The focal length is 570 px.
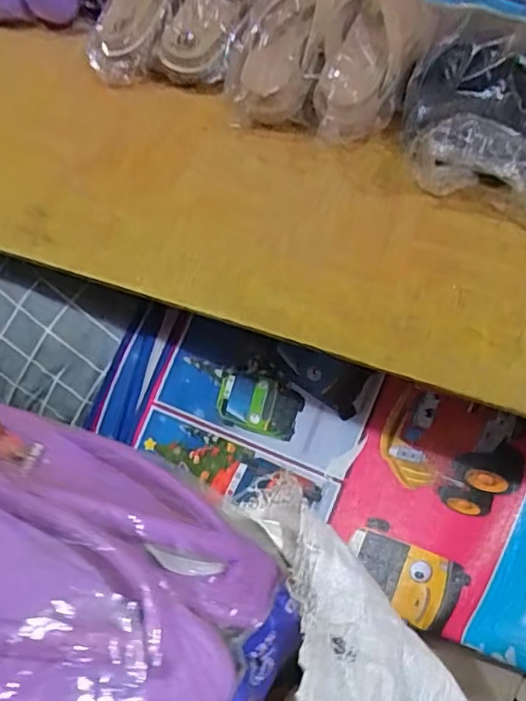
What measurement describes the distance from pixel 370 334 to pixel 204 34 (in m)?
0.447

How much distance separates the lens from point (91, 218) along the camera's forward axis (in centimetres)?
69.4

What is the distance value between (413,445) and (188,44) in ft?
1.786

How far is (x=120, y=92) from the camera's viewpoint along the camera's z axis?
827mm

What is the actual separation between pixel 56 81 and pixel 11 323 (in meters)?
0.311

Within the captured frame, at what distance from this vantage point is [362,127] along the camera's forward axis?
0.729m

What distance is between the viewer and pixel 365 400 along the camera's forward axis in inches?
27.16

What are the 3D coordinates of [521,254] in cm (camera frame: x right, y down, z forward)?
(28.5, -9.5, 63.5)

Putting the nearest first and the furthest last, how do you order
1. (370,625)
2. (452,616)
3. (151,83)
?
(370,625)
(452,616)
(151,83)

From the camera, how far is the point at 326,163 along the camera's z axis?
74.2 cm

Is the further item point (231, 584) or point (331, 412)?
point (331, 412)

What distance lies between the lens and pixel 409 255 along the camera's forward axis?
640mm

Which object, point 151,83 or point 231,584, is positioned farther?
point 151,83

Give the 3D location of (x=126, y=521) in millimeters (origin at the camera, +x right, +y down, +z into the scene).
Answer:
(-85, 112, 355)

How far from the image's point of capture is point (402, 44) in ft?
2.582

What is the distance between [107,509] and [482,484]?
1.564 feet

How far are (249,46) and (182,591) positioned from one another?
0.663 m

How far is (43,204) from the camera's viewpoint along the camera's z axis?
72.4 cm

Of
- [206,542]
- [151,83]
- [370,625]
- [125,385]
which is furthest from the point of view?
[151,83]

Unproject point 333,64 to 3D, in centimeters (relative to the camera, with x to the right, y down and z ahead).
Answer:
(8.9, -30.7, 74.7)

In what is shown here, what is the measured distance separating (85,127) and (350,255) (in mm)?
361

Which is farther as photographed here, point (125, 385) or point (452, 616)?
point (125, 385)

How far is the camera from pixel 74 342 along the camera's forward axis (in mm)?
720
